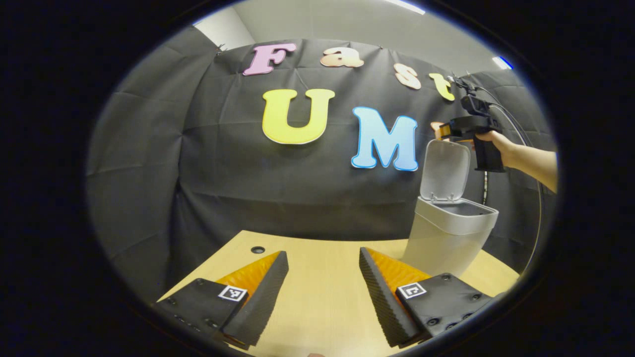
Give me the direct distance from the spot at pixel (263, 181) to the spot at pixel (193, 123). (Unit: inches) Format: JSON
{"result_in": 24.0}

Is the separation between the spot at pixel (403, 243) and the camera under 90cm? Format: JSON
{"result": true}

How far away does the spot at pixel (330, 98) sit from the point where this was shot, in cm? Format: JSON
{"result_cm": 67.4}

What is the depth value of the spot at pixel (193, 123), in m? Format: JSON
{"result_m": 0.645}

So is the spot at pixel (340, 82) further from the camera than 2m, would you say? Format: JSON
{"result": false}

